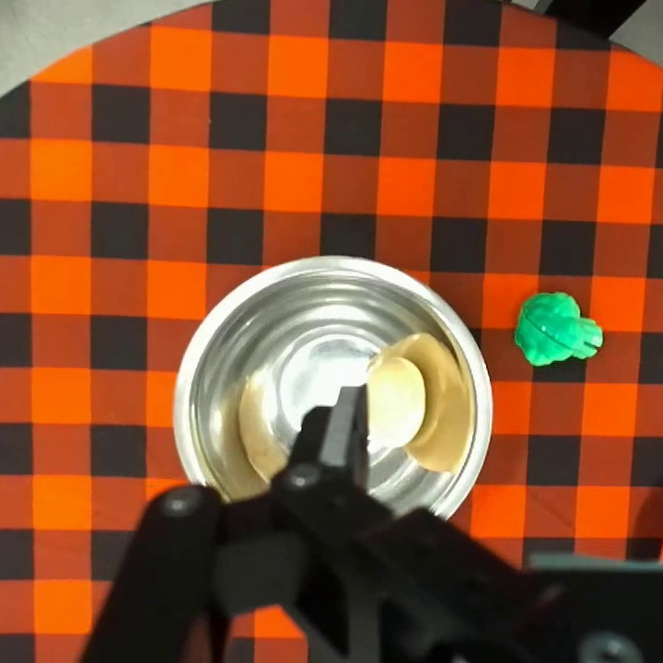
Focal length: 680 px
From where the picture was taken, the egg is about 46.8 centimetres away.
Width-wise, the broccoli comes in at 6.0 centimetres.
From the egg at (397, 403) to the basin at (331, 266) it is 10.7 centimetres.
